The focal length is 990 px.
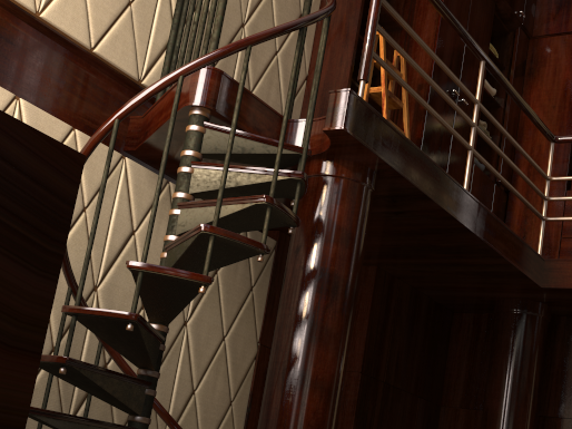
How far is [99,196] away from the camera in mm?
3308

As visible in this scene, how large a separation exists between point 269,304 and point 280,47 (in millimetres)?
1347

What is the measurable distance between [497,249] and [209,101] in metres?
1.87

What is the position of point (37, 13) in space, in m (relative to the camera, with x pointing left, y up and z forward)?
(0.96, 0.77, 3.87)

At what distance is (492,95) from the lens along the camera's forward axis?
6.60 m

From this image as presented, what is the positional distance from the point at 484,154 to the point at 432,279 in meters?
1.33

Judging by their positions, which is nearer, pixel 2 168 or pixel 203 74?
pixel 2 168

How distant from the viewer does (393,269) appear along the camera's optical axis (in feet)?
18.2

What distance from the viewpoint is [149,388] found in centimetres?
347

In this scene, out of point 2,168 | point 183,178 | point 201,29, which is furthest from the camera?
point 201,29

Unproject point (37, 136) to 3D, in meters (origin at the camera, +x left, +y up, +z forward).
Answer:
(0.56, 0.18, 2.25)

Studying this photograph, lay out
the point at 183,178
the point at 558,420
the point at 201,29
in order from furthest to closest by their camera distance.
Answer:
the point at 558,420, the point at 201,29, the point at 183,178

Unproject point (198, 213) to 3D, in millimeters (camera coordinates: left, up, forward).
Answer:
(317, 3, 3578)

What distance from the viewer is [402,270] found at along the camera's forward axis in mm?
5539

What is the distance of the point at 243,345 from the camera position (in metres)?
4.89

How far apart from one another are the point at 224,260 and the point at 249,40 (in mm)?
759

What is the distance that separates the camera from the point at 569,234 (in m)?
6.27

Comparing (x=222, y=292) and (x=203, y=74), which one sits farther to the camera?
(x=222, y=292)

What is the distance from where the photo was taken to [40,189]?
2251 millimetres

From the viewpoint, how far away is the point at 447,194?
175 inches

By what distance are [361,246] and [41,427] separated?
1432 millimetres

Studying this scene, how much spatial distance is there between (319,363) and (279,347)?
0.18 m

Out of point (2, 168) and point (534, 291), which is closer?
point (2, 168)
